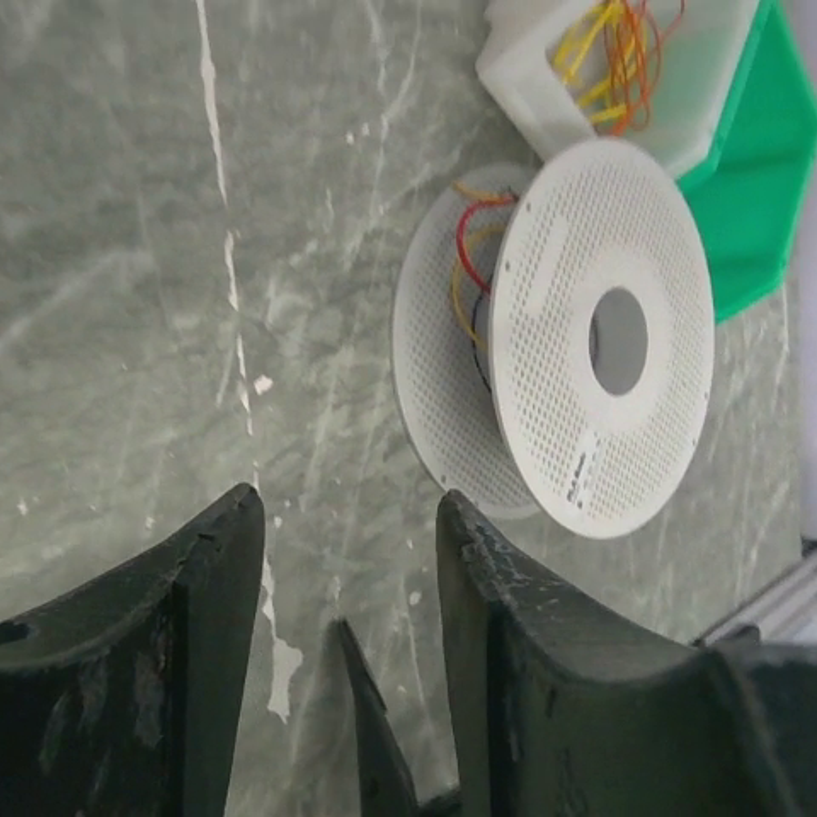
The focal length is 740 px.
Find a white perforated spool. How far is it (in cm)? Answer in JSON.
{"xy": [605, 237], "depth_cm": 35.8}
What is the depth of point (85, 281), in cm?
26.4
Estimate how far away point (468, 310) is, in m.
0.39
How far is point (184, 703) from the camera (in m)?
0.09
